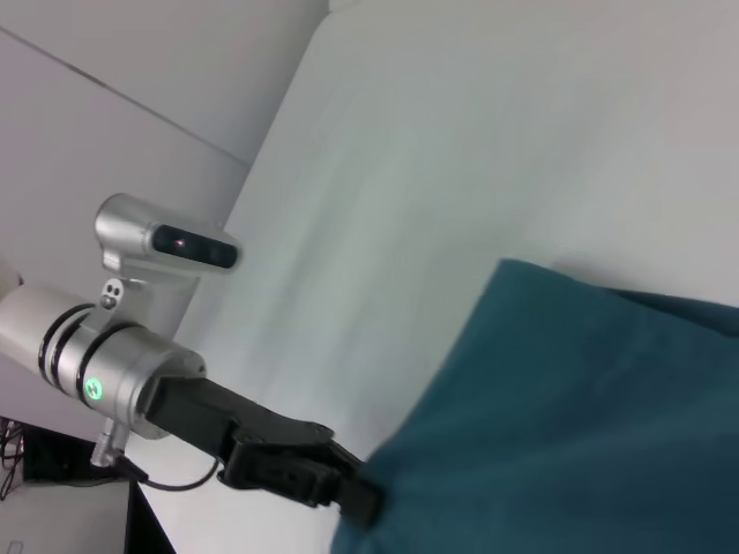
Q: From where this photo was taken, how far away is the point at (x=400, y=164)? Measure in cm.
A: 59.2 cm
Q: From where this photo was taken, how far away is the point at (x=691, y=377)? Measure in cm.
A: 30.2 cm
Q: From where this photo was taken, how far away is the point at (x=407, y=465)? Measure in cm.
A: 40.1 cm
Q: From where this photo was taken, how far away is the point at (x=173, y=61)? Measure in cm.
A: 89.1 cm
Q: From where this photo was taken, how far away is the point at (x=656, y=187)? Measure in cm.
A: 36.1 cm
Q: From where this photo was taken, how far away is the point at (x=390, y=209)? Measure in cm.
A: 57.5 cm
